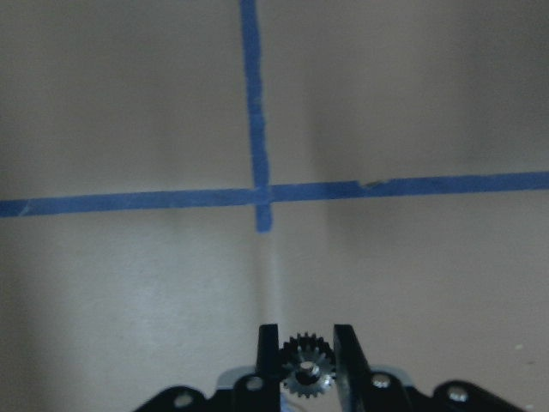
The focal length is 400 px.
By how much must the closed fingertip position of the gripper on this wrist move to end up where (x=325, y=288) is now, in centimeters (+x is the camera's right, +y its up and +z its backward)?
(1.6, 1.0, -7.4)

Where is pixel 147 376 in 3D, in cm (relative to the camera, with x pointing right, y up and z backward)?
(-8.2, -10.7, -24.5)

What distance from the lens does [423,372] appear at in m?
0.240

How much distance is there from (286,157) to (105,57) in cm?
11.4

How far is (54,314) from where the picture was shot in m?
0.241

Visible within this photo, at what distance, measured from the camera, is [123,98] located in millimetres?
221

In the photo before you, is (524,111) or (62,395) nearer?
(524,111)

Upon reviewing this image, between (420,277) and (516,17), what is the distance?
15.1 cm

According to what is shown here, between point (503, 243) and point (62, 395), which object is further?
point (62, 395)

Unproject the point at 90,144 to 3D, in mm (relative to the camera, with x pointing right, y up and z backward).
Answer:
(-108, 33, -226)

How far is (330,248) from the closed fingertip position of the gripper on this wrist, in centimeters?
8.1

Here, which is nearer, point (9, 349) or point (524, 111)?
point (524, 111)

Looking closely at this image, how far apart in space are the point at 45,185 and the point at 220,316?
0.128 m

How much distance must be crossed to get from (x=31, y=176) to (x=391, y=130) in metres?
0.208

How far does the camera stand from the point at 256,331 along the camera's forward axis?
0.239 metres

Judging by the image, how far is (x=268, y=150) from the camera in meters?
0.223

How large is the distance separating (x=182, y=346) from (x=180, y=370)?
0.016 metres

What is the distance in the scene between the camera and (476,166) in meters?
0.221

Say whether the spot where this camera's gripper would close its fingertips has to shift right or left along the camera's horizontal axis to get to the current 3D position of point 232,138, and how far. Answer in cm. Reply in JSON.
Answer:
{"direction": "left", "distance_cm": 3.8}

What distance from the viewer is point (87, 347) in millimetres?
244

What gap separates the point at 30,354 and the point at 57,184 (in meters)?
0.110

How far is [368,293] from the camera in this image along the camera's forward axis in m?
0.234

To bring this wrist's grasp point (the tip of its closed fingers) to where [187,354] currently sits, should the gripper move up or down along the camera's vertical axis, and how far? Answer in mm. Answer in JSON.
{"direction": "down", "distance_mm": 33}

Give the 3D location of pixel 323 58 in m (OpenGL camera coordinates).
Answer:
(0.024, 0.078, -0.215)

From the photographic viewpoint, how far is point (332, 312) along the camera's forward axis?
23.6 cm
